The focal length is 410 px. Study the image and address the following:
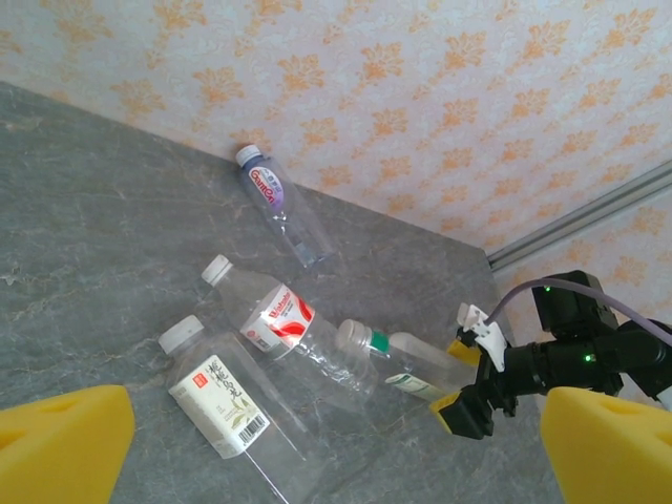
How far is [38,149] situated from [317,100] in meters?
0.306

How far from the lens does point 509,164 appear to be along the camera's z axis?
659mm

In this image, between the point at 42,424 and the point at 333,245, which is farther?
the point at 333,245

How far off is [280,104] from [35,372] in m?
0.374

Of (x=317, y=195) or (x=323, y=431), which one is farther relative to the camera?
(x=317, y=195)

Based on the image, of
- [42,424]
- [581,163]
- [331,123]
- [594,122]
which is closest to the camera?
[42,424]

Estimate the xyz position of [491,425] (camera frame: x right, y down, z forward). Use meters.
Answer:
(0.189, 0.202, 0.480)

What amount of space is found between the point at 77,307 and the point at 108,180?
0.485 feet

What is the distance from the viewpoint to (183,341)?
37.0cm

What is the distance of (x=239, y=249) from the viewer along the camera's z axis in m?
0.506

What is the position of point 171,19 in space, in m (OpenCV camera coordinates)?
(-0.156, -0.230, 0.402)

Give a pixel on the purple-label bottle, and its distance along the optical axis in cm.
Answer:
[275, 196], 51.8 cm

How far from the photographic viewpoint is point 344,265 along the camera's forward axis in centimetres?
60.9

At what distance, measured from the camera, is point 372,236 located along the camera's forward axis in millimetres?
682

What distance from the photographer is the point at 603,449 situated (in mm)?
74

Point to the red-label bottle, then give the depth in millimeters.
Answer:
(278, 319), 421 millimeters

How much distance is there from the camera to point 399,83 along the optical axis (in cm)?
50.0

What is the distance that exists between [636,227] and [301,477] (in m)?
0.711

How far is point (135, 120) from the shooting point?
49.2cm

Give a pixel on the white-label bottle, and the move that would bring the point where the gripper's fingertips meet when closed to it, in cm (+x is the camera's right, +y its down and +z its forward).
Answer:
[227, 404], offset (-9.2, 9.8, 26.6)
